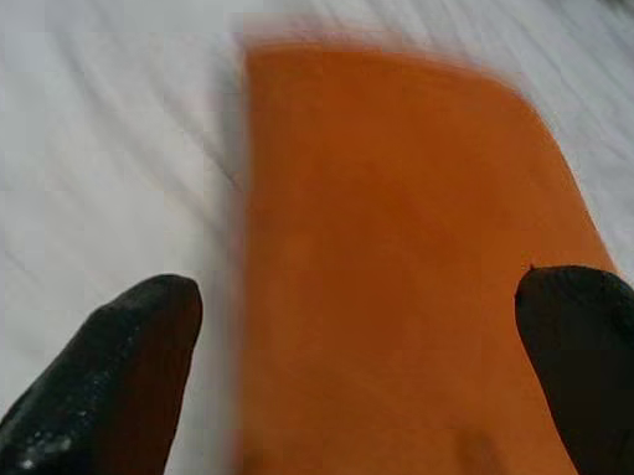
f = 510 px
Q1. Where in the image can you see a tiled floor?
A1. not found

Q2. Let me know the depth of the orange towel at (410, 277).
A2. 19.9 centimeters

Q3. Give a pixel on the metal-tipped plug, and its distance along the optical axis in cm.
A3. metal-tipped plug not found

Q4. Does the spot at (340, 212) sit beyond the 50 centimeters mark from the camera?
A4. no

